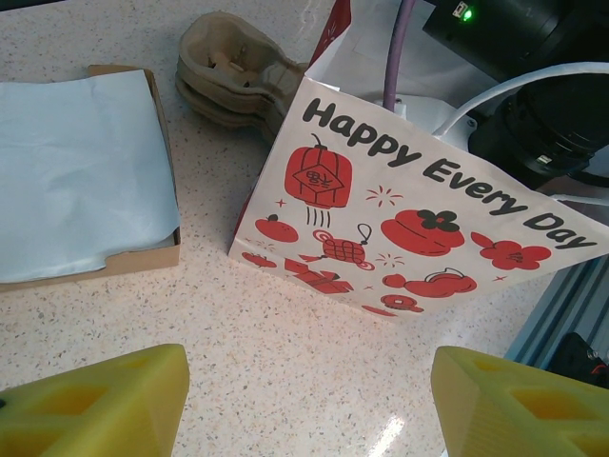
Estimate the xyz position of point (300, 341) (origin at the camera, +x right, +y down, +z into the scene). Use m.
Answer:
(-0.004, 0.118, 0.387)

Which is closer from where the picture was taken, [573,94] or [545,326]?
[573,94]

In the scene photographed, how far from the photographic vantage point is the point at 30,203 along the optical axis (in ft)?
1.07

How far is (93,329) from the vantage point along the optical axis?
1.083ft

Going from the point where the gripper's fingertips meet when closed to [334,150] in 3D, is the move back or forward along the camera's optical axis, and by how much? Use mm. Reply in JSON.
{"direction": "forward", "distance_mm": 112}

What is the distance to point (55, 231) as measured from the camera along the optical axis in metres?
0.32

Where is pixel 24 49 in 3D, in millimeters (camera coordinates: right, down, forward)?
(-322, -205, 422)

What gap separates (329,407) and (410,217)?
0.761 ft

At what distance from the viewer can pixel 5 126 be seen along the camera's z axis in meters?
0.35

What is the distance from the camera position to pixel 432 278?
30.1 cm

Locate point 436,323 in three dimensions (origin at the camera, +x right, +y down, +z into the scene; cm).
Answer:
(16.1, 11.6, 45.1)

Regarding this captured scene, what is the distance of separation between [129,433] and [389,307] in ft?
1.11

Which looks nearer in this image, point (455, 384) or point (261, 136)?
point (455, 384)

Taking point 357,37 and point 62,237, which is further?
point 62,237

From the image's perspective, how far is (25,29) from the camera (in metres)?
0.43

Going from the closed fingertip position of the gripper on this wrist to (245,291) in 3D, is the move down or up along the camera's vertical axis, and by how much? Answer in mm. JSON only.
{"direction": "down", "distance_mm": 33}

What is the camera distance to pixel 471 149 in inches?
10.02

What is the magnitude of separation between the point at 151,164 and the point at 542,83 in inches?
13.30

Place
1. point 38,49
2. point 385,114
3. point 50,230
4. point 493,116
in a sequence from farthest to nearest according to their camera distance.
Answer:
point 38,49 → point 50,230 → point 493,116 → point 385,114

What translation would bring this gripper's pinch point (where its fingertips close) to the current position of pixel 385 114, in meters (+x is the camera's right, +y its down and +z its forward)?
(0.037, -0.087, 0.080)

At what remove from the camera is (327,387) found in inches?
14.81

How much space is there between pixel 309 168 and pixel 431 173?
7.1 cm

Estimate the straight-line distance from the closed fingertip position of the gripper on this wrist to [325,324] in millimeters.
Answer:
320

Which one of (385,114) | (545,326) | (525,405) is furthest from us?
(545,326)

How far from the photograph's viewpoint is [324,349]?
0.39 m

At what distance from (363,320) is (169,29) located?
0.46 m

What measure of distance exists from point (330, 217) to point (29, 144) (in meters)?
0.30
